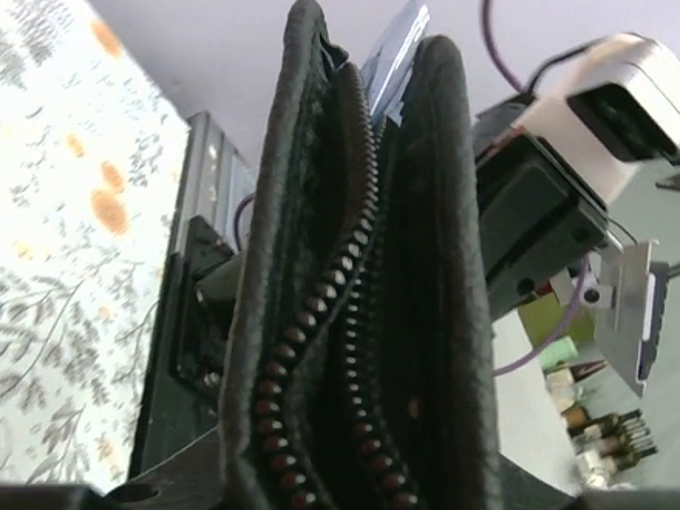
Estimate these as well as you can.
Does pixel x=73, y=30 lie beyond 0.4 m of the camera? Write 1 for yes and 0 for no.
1
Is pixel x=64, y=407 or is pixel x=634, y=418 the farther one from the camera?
pixel x=634, y=418
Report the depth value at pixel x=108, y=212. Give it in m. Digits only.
0.473
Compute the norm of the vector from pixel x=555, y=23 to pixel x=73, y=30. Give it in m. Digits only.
0.508
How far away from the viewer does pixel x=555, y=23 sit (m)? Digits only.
0.703
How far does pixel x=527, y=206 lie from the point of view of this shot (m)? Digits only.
0.261
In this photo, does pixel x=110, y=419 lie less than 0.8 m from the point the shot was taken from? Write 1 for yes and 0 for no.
1
